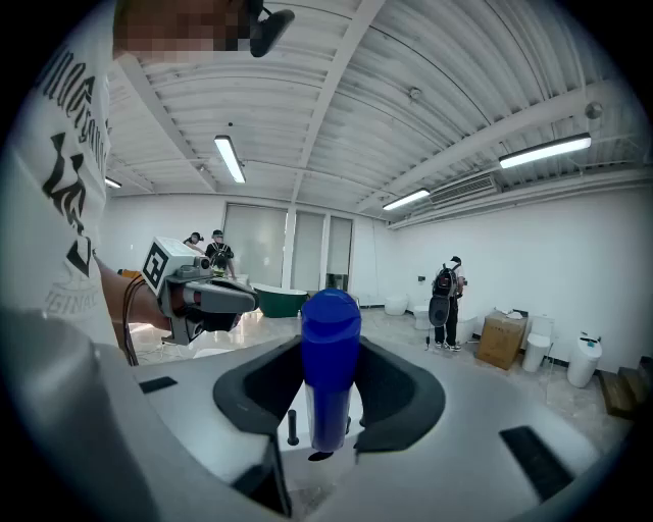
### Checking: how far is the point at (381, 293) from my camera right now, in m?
4.628 m

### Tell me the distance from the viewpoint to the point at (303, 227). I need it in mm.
4007 mm

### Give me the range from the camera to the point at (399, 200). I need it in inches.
109.2 in

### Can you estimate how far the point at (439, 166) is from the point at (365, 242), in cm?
290.9 cm

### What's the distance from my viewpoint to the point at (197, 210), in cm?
302.6 cm

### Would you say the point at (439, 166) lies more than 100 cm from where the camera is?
yes

